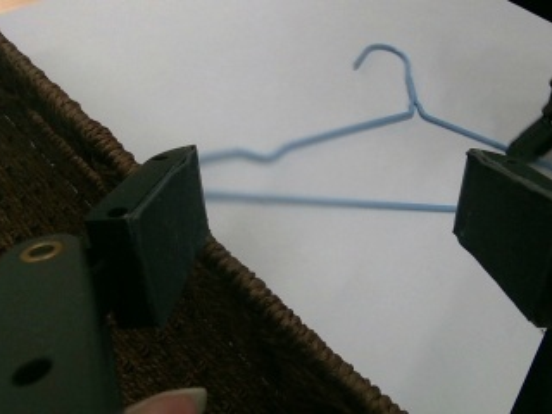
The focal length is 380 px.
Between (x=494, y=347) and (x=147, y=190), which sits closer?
(x=147, y=190)

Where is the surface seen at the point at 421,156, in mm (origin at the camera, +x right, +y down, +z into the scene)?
(124, -43, 307)

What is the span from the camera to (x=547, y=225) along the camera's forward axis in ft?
0.237

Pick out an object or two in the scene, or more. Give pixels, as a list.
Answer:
- hanger (333, 202)

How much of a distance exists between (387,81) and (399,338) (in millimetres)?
242

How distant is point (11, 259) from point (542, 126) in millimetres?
350

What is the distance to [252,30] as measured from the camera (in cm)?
37.4

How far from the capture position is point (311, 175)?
0.285 meters

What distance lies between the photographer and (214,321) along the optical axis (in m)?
0.196

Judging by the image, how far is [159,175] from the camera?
9.2 centimetres

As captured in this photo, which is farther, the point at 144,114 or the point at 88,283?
the point at 144,114

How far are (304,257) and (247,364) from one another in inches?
2.98

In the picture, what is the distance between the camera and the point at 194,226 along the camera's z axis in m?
0.106

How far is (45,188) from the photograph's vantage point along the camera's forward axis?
258mm

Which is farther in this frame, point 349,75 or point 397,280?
point 349,75

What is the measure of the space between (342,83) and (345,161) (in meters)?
0.093

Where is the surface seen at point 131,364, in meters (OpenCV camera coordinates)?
(-0.075, 0.083, 0.204)

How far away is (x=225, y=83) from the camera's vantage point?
330mm
